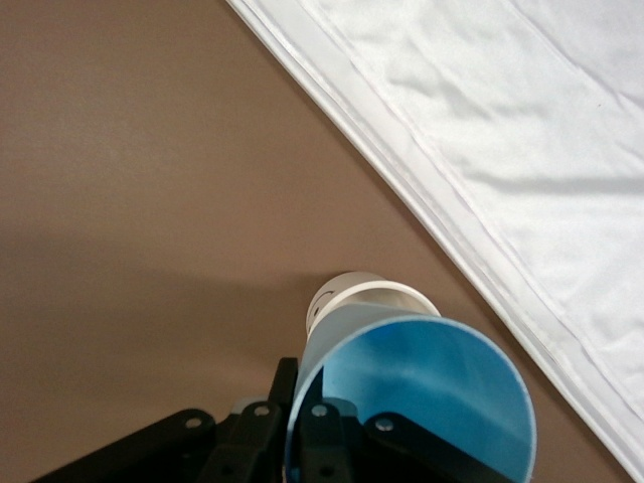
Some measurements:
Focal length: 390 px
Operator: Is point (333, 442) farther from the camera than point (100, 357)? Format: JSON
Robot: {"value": false}
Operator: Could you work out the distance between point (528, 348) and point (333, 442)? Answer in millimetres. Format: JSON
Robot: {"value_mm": 297}
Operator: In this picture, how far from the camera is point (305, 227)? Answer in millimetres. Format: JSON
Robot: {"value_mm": 310}
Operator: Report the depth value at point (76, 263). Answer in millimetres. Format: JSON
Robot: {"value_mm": 294}
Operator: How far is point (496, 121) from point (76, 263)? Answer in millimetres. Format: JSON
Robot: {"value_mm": 354}
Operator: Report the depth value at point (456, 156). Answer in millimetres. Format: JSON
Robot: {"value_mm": 324}
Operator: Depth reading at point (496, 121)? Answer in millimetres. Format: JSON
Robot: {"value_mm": 326}
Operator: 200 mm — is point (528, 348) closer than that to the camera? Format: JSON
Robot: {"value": false}
